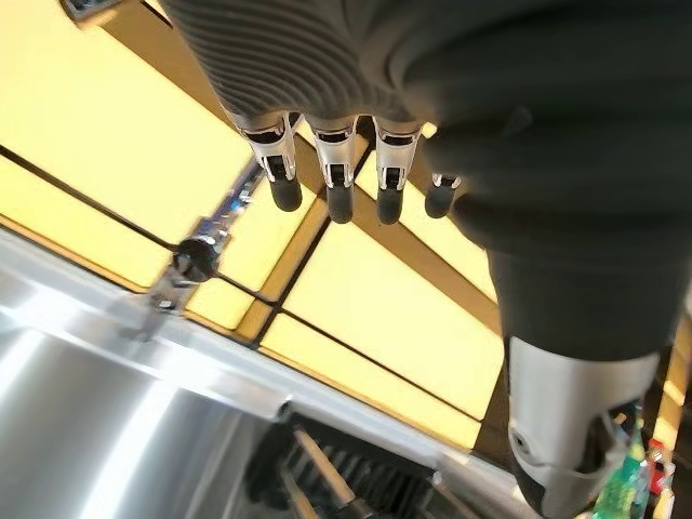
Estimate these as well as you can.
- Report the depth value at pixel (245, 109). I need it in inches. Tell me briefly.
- Roughly 3.5 inches from the viewpoint.
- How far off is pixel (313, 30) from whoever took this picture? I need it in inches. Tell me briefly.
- It's roughly 2.4 inches from the lens.
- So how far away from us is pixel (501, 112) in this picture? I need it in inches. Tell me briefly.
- Maybe 2.0 inches.
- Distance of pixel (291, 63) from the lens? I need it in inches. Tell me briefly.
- Somewhere near 2.7 inches.
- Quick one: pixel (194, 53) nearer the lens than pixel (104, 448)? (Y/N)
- Y.
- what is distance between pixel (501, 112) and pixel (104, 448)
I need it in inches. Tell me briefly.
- I get 15.7 inches.
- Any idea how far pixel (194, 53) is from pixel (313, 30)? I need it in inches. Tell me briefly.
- It's about 1.2 inches.
